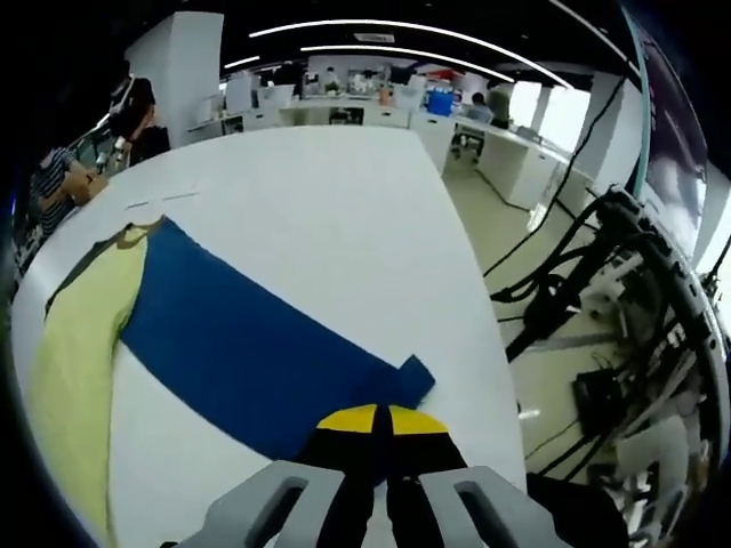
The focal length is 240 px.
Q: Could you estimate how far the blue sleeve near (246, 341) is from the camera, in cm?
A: The camera is 14.1 cm from the blue sleeve near (246, 341).
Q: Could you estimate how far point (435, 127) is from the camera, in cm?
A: The camera is 174.0 cm from point (435, 127).
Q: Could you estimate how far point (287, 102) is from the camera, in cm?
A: The camera is 166.2 cm from point (287, 102).
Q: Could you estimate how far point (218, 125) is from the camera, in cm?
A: The camera is 198.2 cm from point (218, 125).
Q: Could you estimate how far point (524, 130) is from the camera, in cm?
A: The camera is 224.4 cm from point (524, 130).
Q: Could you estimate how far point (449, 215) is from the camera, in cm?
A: The camera is 29.6 cm from point (449, 215).
